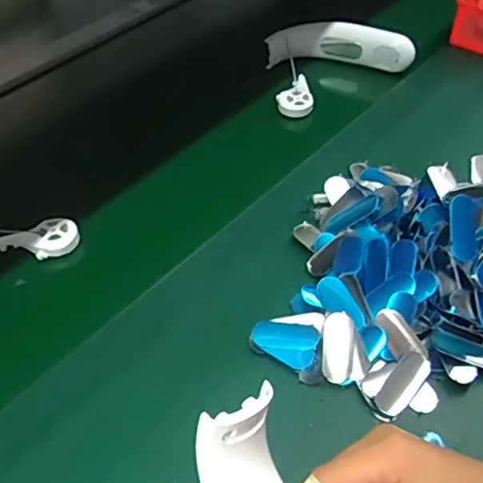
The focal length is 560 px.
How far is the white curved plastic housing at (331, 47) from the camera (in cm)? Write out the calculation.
Edges: (264, 42), (415, 48)
Physical size ≈ 20.7 cm
Apparent size = √((415 - 264)² + (48 - 42)²) = 151 px
Depth = focal length · physical size / apparent size = 560 · 20.7 / 151 = 76.8 cm
